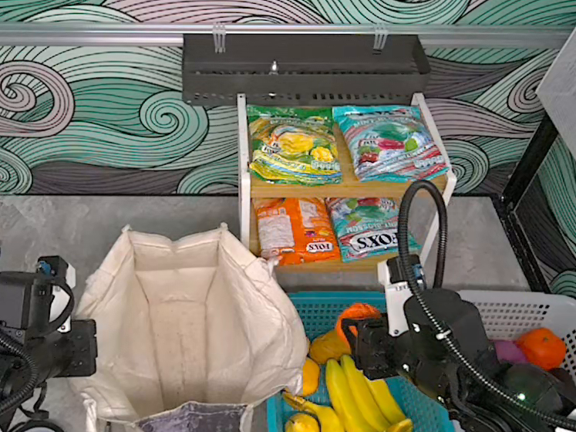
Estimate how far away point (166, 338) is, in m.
1.00
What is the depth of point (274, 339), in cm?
83.2
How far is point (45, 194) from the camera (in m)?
1.26
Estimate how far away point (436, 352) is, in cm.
55.8
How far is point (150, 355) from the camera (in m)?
0.97
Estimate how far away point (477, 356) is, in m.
0.55
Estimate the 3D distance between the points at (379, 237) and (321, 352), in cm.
21.6
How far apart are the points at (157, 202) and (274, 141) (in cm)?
49.4
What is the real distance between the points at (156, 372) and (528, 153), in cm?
88.5
